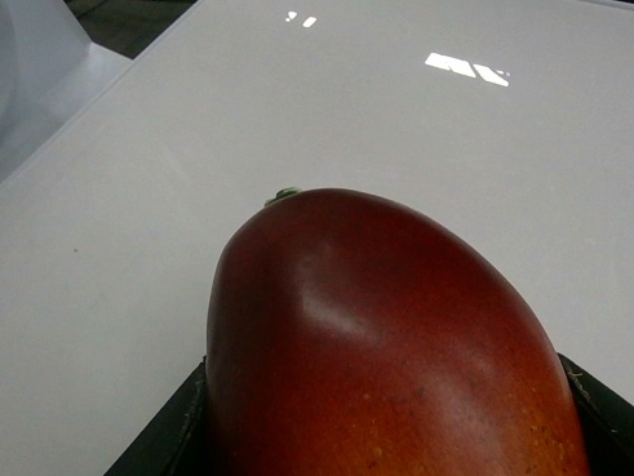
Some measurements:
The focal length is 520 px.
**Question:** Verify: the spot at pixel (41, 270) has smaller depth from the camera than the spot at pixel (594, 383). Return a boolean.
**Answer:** false

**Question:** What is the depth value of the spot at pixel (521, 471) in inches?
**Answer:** 2.5

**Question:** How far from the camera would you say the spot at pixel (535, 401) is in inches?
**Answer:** 2.7

